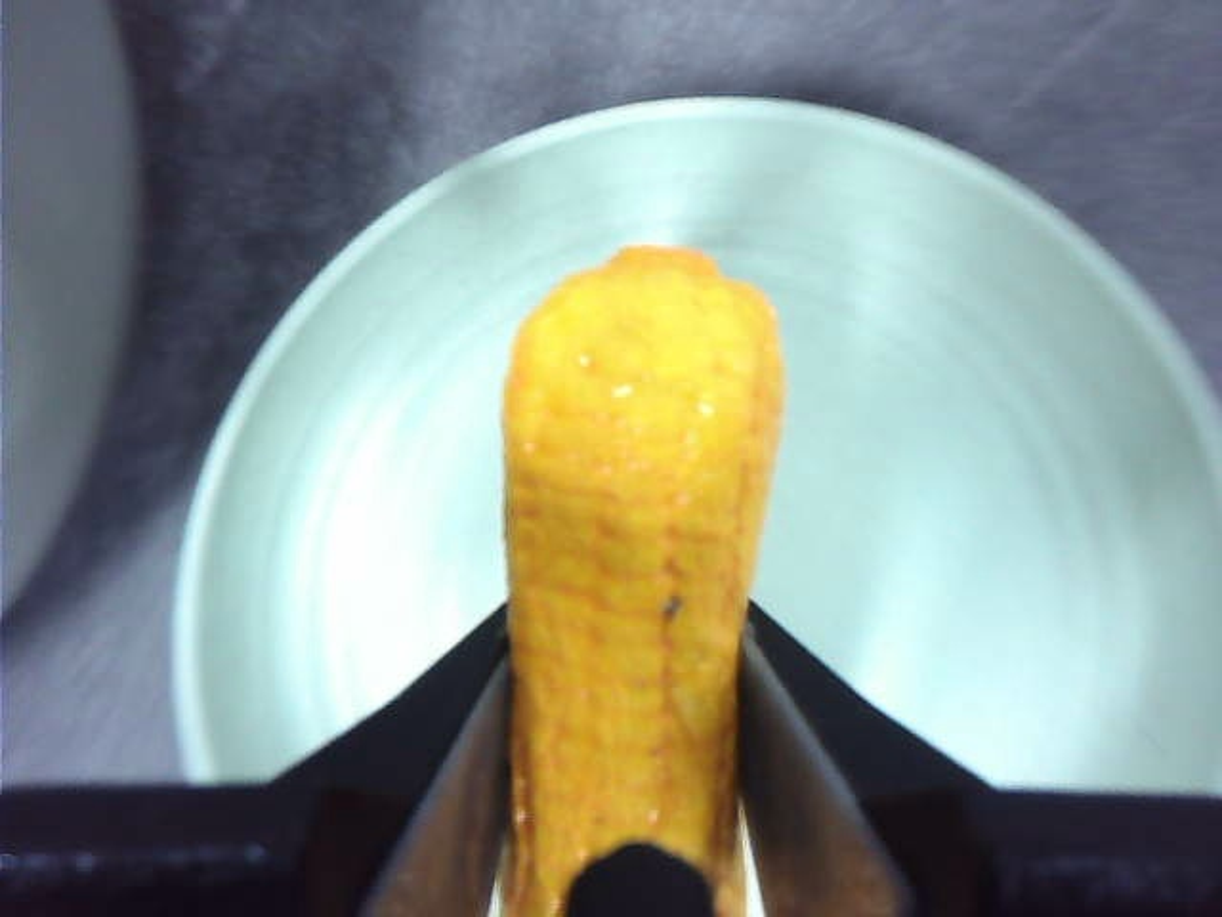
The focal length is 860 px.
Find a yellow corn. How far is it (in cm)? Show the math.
Pixel: (642, 390)
Opposite edges: (643, 247), (643, 839)
Size in pixels = 839 − 247 = 592 px
Real size ≈ 6.8 cm
Distance from the camera = focal length × real size ÷ size in pixels = 860 × 6.8 ÷ 592 = 9.9 cm
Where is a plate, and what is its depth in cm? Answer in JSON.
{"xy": [995, 530], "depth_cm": 17.9}
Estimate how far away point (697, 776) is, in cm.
9.9
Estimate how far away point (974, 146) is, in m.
0.181
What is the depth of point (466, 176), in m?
0.157
